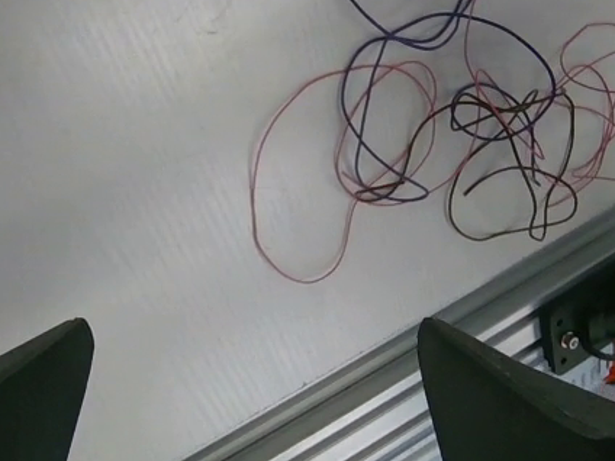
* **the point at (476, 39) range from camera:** 351 mm
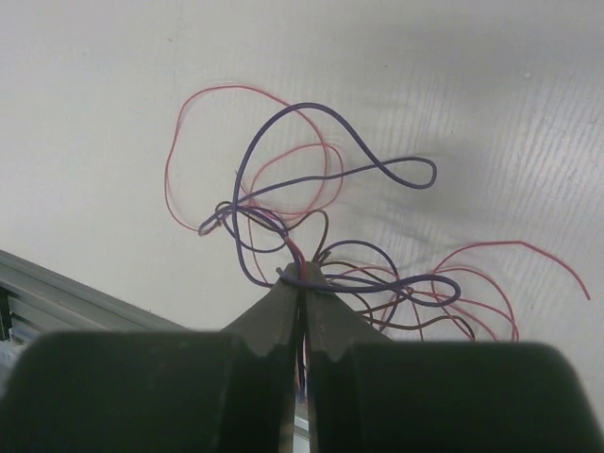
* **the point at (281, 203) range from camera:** 259 mm
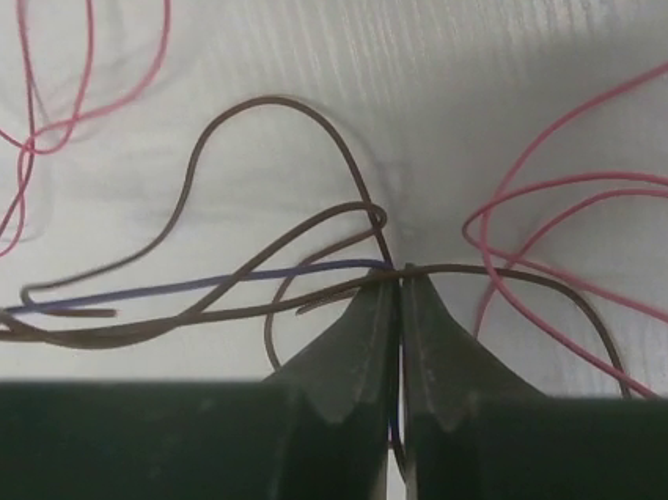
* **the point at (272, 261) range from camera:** 188 mm
